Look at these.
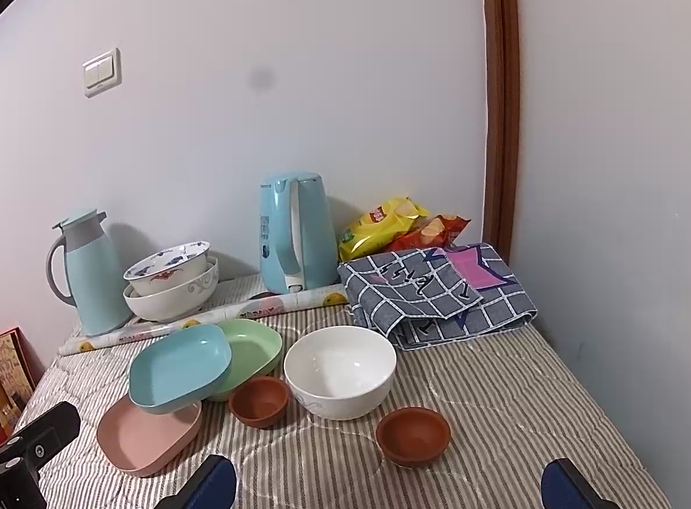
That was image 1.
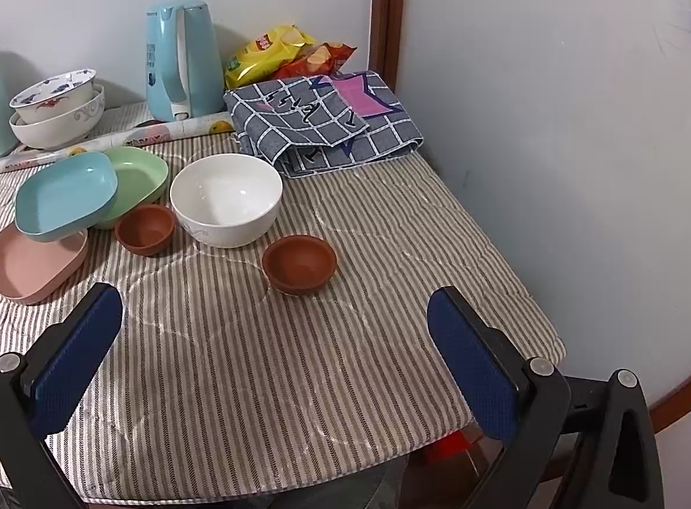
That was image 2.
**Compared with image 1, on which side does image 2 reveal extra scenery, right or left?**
right

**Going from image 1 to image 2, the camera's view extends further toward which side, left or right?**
right

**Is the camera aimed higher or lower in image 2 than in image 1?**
lower

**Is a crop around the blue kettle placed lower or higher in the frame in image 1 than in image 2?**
lower

